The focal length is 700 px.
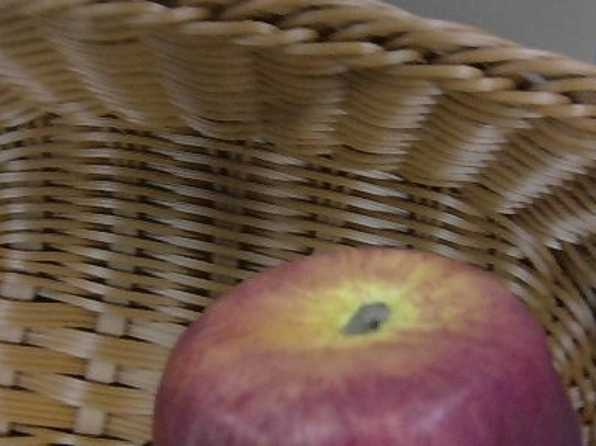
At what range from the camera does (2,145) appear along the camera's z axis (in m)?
0.221

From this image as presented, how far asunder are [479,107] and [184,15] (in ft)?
0.248

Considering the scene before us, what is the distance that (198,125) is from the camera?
0.217 meters

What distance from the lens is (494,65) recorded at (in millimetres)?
167

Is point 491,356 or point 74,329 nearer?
point 491,356

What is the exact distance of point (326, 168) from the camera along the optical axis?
22.6cm

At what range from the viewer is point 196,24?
0.165 meters

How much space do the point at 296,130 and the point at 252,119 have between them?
1.3 centimetres

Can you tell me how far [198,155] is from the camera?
22.3 centimetres

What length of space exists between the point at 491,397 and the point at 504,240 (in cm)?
11.5

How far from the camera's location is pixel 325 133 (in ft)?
0.692

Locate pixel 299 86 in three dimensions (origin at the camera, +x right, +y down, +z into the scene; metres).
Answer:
(0.000, -0.036, 0.185)

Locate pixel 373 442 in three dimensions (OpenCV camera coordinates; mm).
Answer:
(12, 36, 114)

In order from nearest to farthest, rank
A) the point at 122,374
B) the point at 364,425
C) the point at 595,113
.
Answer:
the point at 364,425, the point at 595,113, the point at 122,374

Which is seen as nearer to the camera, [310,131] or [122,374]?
[310,131]

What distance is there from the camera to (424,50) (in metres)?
0.166

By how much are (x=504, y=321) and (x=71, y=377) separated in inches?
5.93

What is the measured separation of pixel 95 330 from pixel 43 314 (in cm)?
1.8

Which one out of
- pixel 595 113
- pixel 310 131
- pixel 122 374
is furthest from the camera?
pixel 122 374

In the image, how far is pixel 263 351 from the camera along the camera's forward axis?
5.21 inches

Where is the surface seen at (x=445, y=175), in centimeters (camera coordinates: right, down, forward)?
(4.5, -1.5, 21.5)

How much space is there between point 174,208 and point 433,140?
0.279ft

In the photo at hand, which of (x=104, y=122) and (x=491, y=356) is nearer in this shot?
(x=491, y=356)
